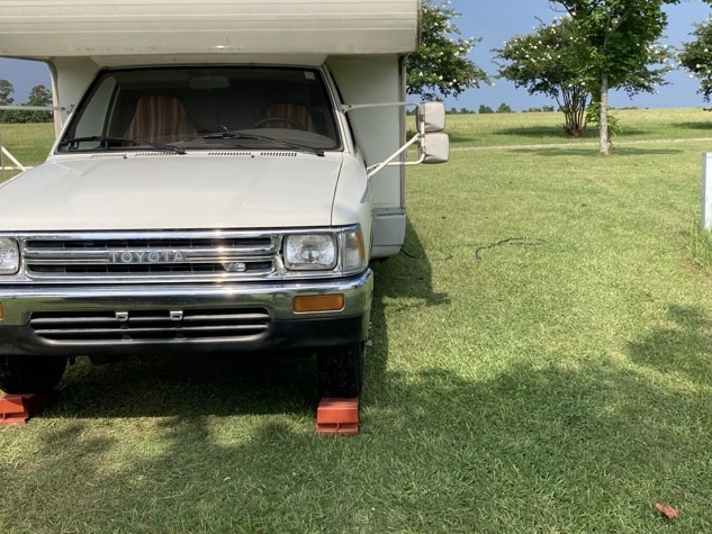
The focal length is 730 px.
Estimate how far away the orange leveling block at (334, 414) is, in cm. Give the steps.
Edge pixels: (315, 416), (359, 416)
Actual size: about 22.7 cm
Size in the image = 359 - 315 = 44 px
Depth = focal length * actual size / size in the image = 730 * 22.7 / 44 = 376.6 cm
